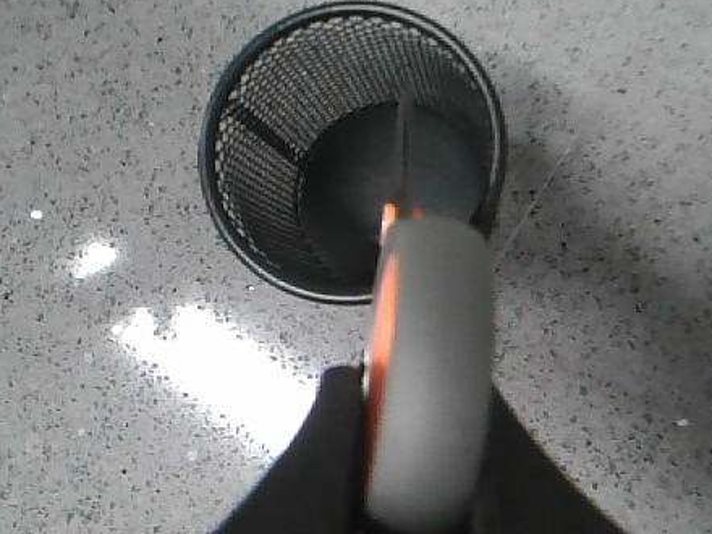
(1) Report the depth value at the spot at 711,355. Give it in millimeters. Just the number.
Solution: 294
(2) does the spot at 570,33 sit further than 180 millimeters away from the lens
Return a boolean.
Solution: True
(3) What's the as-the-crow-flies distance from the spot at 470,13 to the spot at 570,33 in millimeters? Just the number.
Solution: 42
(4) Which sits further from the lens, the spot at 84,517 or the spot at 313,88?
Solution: spot at 84,517
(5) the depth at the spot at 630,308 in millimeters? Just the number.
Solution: 300
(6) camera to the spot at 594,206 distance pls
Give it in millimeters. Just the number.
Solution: 306
